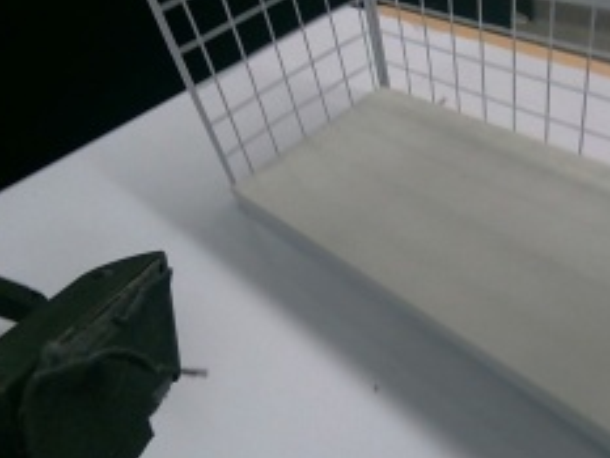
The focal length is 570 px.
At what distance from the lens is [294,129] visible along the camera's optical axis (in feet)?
1.52

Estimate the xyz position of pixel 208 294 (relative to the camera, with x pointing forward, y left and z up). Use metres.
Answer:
(0.360, 0.057, -0.040)

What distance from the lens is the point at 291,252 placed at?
1.200ft

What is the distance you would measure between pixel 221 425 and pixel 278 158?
19.9 cm

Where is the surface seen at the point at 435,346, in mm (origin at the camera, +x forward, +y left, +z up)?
(285, -67, -61)

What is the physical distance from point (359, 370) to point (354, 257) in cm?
6.7

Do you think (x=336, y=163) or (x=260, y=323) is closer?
(x=260, y=323)

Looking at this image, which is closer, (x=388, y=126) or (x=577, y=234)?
(x=577, y=234)

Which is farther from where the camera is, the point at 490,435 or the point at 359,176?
the point at 359,176

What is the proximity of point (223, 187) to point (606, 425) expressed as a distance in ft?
1.00

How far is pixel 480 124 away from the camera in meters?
0.39

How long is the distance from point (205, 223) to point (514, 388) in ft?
0.79

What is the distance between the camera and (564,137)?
368 mm

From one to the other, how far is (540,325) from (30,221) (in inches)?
15.21

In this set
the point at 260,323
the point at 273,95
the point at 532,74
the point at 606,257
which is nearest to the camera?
the point at 606,257

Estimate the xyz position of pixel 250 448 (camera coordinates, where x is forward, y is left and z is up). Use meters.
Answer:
(0.277, 0.025, -0.106)

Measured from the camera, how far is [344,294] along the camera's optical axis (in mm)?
328

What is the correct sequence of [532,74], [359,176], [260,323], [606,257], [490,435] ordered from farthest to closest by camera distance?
[532,74], [359,176], [260,323], [606,257], [490,435]

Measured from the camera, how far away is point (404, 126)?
0.41m

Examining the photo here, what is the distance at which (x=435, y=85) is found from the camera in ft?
1.50

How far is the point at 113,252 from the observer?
0.41 metres

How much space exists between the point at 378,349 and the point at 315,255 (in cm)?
8.5

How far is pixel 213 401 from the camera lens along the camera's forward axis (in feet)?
0.99
